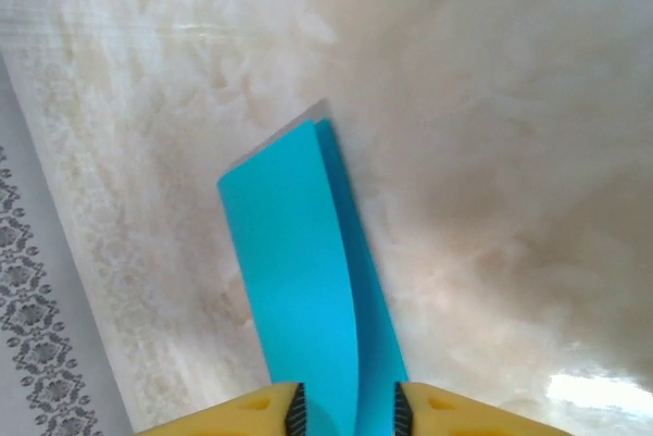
Question: What's the straight-line gap from fingertip to the turquoise paper sheet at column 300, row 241, in cm?
Answer: Close to 7.5 cm.

